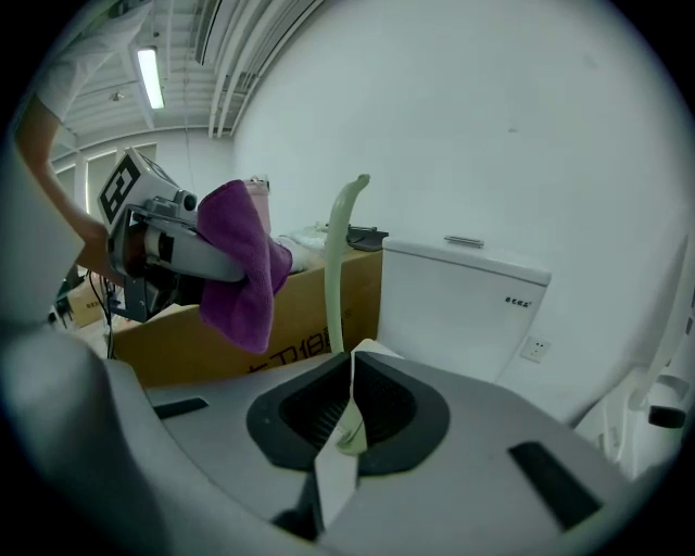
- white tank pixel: (468,314)
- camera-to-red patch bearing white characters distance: No red patch bearing white characters in this image.
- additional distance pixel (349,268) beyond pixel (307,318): 6.6 centimetres.
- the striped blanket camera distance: Striped blanket not visible.
